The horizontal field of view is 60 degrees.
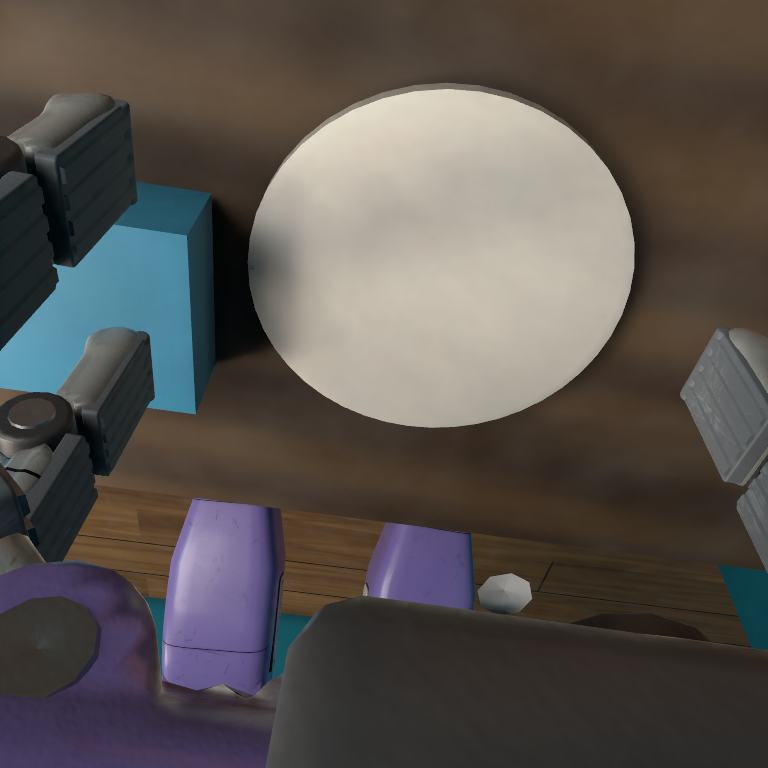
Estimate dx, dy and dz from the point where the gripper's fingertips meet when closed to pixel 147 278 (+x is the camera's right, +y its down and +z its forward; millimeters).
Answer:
(-71, -11, 19)

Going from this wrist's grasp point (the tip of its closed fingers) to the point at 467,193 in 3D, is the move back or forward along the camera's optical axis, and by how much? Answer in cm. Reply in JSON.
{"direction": "forward", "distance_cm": 2.1}

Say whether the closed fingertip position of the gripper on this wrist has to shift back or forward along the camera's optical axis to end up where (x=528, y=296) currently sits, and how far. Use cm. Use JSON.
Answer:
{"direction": "forward", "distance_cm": 4.0}

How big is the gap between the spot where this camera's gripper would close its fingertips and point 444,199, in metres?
0.040

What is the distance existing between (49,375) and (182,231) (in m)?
0.066

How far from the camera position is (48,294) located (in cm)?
10.8

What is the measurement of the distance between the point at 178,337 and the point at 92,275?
0.027m

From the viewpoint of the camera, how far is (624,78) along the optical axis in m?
0.160

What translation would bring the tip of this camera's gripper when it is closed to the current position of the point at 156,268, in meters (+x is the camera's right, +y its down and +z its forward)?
(-0.068, -0.014, 0.017)

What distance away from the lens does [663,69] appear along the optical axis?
158 millimetres

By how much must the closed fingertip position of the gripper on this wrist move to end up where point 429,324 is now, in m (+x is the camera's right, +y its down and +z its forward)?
(0.004, -0.002, 0.047)

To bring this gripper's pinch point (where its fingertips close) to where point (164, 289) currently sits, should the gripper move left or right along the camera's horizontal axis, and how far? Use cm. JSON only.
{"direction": "left", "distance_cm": 6.7}

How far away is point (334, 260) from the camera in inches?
7.40

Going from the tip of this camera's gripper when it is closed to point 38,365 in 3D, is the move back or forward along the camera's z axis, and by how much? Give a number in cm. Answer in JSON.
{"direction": "forward", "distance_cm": 3.9}

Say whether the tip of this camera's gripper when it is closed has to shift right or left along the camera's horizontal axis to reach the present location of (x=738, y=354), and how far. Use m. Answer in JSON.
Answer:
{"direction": "right", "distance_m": 0.065}

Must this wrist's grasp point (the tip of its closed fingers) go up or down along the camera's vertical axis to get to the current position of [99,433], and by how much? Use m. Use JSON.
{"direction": "down", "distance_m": 0.026}

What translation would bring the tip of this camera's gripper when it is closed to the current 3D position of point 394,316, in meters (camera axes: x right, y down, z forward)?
(-0.007, -0.004, 0.046)

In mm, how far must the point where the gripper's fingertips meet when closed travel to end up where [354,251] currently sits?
43

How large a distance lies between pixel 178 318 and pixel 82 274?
0.026m

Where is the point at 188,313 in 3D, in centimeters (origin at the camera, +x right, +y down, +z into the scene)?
(-5.2, -1.9, 17.9)
